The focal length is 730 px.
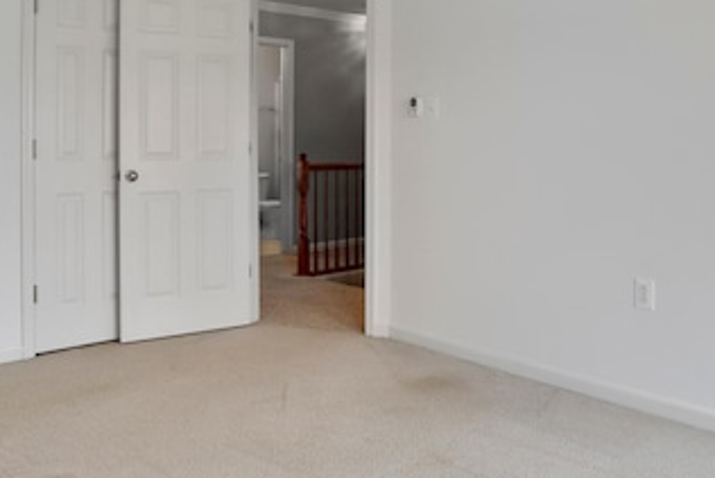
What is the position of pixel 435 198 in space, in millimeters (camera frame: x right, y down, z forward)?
(433, -232, 3988)

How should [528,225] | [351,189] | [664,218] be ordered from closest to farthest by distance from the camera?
[664,218] → [528,225] → [351,189]

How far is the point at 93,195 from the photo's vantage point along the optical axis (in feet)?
13.6

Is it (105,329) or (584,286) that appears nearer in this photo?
(584,286)

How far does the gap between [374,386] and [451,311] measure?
2.34ft

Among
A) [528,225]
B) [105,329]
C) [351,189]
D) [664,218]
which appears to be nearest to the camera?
[664,218]

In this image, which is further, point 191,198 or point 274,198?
point 274,198

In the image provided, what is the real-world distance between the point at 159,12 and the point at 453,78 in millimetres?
1733

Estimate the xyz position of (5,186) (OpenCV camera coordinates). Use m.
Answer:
(-1.80, -0.28, 3.87)

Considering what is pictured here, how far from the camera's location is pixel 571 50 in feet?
10.6

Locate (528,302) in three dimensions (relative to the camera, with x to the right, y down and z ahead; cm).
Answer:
(83, 30, 356)

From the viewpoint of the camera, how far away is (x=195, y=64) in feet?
14.1

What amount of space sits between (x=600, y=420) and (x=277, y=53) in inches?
211

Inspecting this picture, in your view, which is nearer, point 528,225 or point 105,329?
point 528,225

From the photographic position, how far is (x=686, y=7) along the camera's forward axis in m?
2.80

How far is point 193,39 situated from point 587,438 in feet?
9.89

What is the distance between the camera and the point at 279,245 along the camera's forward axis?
24.9 ft

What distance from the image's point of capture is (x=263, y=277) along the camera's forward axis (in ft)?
20.3

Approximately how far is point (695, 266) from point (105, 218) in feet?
10.1

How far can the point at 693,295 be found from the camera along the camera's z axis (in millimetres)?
2917

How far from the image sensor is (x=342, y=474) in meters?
2.59

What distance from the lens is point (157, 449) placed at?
111 inches

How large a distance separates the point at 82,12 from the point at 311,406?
97.1 inches
